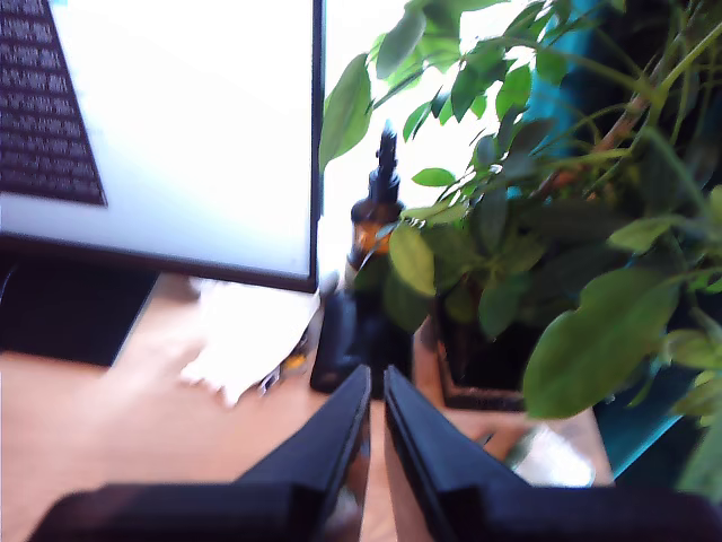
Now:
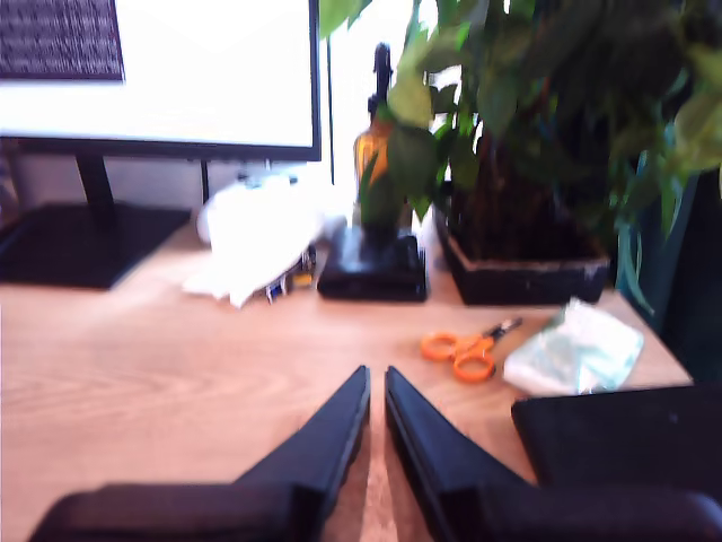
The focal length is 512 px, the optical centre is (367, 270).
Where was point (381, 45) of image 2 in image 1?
[389, 128]
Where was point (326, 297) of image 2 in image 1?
[317, 392]
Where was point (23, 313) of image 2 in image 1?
[28, 402]
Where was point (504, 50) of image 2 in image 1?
[515, 256]
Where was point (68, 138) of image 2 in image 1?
[50, 236]
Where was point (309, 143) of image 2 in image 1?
[306, 273]
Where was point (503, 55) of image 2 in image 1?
[513, 261]
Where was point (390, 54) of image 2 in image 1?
[398, 137]
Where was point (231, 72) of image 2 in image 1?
[226, 209]
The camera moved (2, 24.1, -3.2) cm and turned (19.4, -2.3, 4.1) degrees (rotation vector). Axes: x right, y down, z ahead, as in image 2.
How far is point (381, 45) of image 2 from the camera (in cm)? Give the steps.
Match in image 1: (389, 128)
Lens distortion: small
With the camera's turn undone = (389, 128) rotated by (-19.4, 2.3, -4.1) degrees = (405, 303)
Disparity in y = 303 - 45 = 258 px
Pixels from centre = 303 - 270 = 33 px
Depth = (focal length × move down - pixels from centre × move ahead) / disparity = (512 × 24.1 - 33 × (-3.2)) / 258 = (12339.2 - (-105.6)) / 258 = 12444.8 / 258 = 48.2 cm
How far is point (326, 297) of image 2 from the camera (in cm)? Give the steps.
Match in image 1: (317, 392)
Lens distortion: small
With the camera's turn undone = (317, 392) rotated by (-19.4, 2.3, -4.1) degrees = (349, 602)
Disparity in y = 602 - 297 = 305 px
Pixels from centre = 602 - 270 = 332 px
Depth = (focal length × move down - pixels from centre × move ahead) / disparity = (512 × 24.1 - 332 × (-3.2)) / 305 = (12339.2 - (-1062.4)) / 305 = 13401.6 / 305 = 43.9 cm
